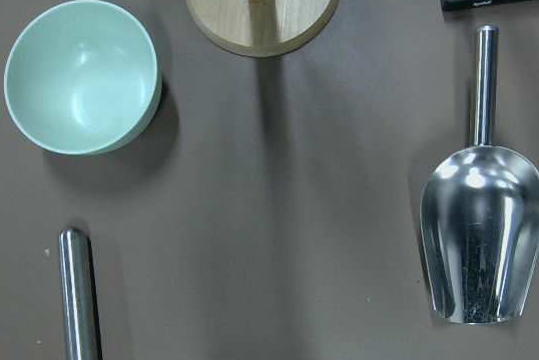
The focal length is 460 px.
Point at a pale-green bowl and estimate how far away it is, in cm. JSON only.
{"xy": [82, 78], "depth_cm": 43.3}
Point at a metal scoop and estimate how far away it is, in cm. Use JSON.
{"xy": [483, 208], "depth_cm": 36.7}
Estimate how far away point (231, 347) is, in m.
0.406
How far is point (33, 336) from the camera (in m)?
0.423
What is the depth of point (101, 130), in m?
0.427
